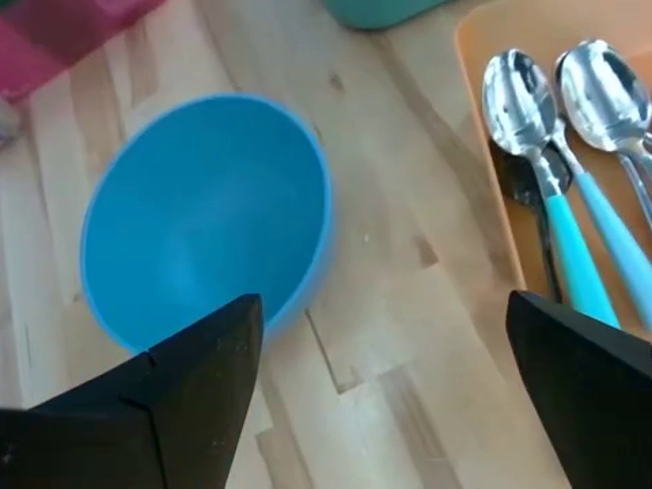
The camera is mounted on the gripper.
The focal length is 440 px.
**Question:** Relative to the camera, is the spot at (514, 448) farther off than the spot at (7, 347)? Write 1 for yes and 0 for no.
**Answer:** 0

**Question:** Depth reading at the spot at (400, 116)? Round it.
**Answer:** 30 centimetres.

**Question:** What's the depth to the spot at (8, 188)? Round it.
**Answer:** 40 centimetres.

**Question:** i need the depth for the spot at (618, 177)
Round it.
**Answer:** 24 centimetres.

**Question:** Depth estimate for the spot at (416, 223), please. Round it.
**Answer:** 27 centimetres.

